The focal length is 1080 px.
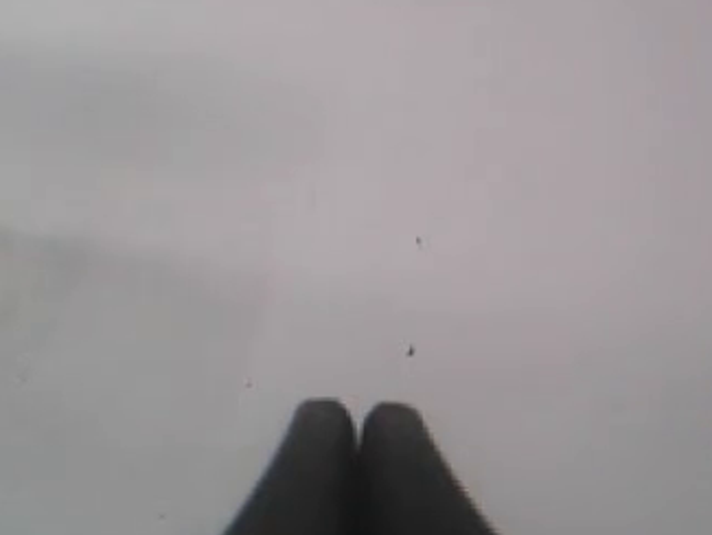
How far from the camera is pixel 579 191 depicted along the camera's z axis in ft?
1.38

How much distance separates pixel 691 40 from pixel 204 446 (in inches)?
13.31

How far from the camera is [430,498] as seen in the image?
3.81 inches

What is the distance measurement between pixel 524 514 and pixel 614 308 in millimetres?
96

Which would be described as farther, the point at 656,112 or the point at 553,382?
the point at 656,112

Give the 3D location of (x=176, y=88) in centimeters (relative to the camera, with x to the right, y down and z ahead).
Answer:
(-8.0, -7.9, 47.5)

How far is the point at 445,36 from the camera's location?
1.719ft

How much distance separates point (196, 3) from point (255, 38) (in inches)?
1.95

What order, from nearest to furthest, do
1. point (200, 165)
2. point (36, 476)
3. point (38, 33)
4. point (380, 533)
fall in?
point (380, 533) → point (36, 476) → point (200, 165) → point (38, 33)

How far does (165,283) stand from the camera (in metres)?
0.37

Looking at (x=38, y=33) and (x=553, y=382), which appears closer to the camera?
(x=553, y=382)

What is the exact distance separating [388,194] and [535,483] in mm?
145

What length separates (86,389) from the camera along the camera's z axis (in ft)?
1.09

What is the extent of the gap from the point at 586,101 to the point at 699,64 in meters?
0.07

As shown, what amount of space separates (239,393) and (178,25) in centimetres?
25.3

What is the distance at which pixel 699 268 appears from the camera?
0.39 metres

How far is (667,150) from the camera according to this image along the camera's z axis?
0.45 meters

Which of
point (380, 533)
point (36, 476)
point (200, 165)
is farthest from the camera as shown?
point (200, 165)

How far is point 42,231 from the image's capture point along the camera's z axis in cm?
39.2

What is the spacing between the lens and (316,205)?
16.15 inches

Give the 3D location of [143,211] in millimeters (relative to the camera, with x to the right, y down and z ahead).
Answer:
(-80, -21, 403)

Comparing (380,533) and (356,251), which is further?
(356,251)

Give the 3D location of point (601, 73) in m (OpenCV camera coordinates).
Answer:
(0.113, -0.090, 0.497)
